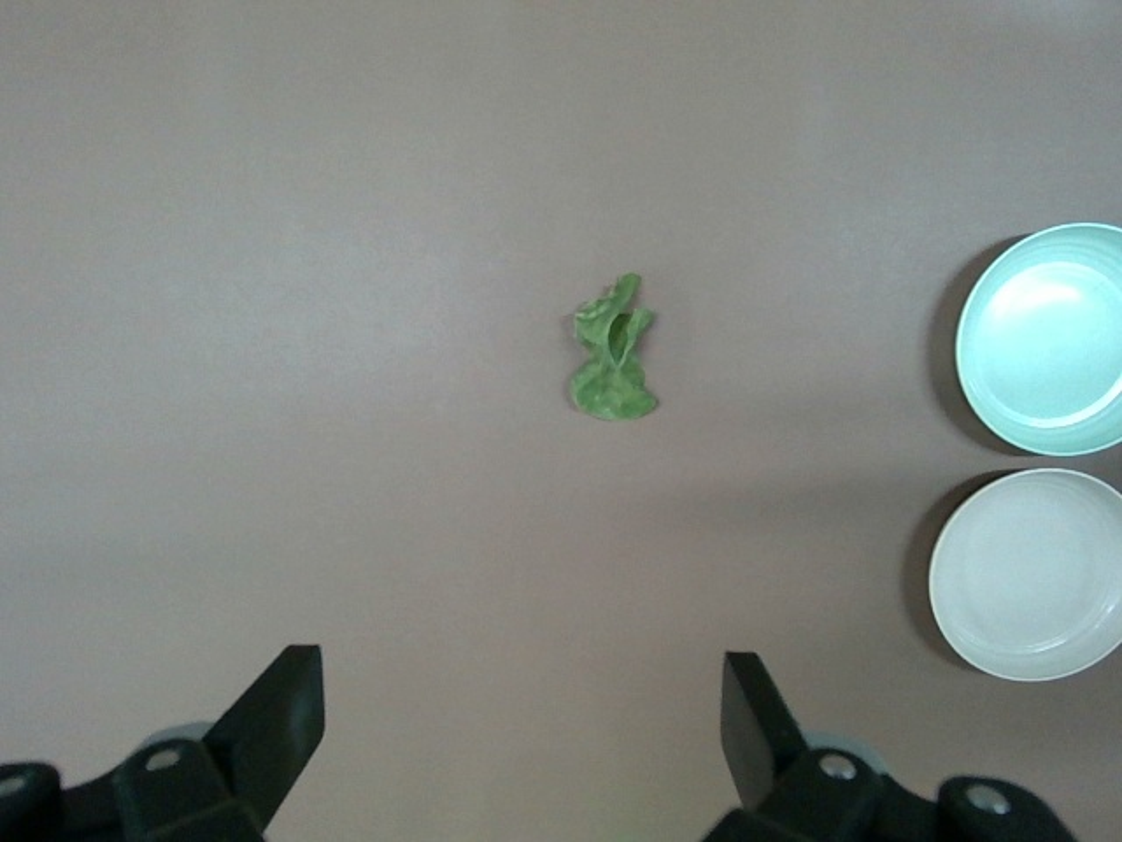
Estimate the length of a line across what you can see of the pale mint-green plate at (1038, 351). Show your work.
Real size ≈ 18.8 cm
Edge pixels: (1038, 232), (1038, 451)
Apparent size = 451 − 232 = 219 px
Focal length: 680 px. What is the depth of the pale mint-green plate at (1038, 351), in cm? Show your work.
Distance = focal length × real size / apparent size = 680 × 18.8 / 219 = 58.4 cm
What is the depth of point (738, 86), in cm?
57.8
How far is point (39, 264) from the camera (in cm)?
60.4
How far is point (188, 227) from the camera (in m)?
0.60
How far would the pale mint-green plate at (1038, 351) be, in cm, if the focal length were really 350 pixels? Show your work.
Distance = focal length × real size / apparent size = 350 × 18.8 / 219 = 30.0 cm
